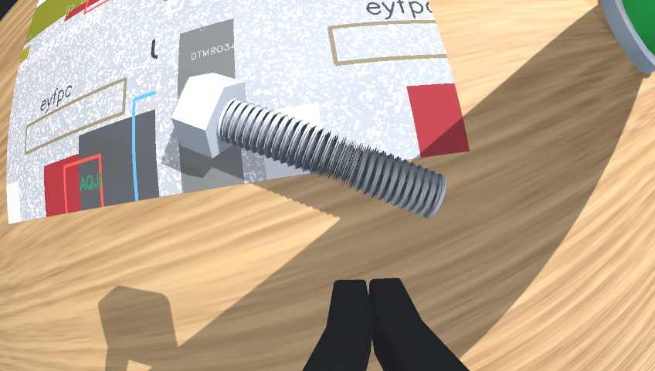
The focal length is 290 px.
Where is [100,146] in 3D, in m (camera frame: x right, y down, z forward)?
(-0.134, -0.023, 0.132)

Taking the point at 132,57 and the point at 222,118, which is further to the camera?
the point at 132,57

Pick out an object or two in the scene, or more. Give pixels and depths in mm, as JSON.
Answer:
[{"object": "bolt", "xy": [283, 138], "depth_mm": 106}]

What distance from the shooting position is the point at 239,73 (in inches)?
5.23

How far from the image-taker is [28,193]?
0.132 meters

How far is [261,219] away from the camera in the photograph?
130mm

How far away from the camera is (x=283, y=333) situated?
0.127 meters

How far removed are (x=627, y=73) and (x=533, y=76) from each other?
0.129 metres

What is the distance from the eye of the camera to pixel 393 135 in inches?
5.13

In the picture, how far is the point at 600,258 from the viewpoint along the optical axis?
125mm

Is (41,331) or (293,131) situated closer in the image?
(293,131)

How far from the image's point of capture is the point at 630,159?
0.419ft

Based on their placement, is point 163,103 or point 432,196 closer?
point 432,196

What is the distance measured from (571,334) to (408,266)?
136 millimetres

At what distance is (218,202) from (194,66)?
2.93 inches

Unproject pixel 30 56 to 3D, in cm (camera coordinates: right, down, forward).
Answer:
(-26.5, -11.5, 13.9)

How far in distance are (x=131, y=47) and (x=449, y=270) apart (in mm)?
220

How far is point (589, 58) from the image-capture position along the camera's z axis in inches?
5.18
